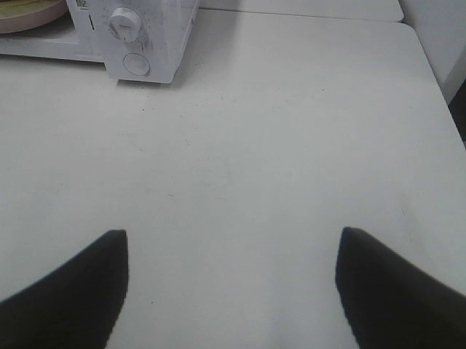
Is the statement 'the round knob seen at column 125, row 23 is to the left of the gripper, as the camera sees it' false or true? true
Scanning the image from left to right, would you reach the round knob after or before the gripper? before
